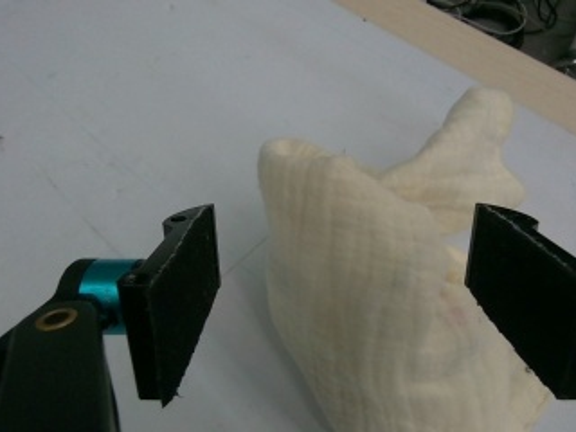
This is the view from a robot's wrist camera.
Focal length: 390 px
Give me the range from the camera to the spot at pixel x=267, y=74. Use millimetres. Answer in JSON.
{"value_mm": 267}

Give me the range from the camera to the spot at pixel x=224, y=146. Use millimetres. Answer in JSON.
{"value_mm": 238}

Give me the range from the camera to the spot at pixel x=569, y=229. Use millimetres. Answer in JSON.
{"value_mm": 208}

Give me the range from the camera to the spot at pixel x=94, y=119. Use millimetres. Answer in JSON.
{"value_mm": 248}

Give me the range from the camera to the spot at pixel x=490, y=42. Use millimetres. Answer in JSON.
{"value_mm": 285}

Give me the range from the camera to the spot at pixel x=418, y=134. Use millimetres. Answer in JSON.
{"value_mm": 241}

